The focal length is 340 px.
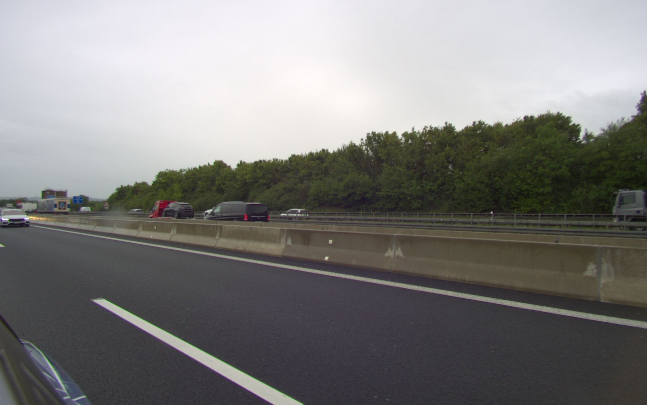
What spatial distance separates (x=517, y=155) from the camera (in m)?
38.0

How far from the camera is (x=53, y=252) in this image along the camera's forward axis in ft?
37.8

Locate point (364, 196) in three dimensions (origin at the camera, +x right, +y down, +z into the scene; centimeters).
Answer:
(674, -62, 4986)

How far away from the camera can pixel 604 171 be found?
33.2 m

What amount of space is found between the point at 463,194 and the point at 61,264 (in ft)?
134

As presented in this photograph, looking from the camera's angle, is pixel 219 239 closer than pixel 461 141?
Yes

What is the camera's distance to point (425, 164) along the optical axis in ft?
164

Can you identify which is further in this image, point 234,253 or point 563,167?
point 563,167

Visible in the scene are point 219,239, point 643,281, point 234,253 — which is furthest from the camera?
point 219,239

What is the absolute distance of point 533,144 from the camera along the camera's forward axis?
122 feet

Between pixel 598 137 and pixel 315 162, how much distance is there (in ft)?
146

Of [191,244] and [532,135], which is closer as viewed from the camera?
[191,244]

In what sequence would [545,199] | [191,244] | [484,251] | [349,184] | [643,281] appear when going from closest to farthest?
1. [643,281]
2. [484,251]
3. [191,244]
4. [545,199]
5. [349,184]

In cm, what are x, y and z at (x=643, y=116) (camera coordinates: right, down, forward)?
(3170, -798, 3282)

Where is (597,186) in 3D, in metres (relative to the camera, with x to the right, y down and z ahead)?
(26.93, -1.43, 32.46)

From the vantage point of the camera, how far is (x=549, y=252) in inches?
219

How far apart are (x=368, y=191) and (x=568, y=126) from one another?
82.7 ft

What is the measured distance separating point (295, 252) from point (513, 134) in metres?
43.4

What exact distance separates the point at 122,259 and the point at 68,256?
236cm

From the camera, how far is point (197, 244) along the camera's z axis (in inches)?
502

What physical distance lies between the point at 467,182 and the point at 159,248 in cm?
3750

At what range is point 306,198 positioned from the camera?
61729 millimetres

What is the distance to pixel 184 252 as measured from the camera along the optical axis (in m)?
11.0
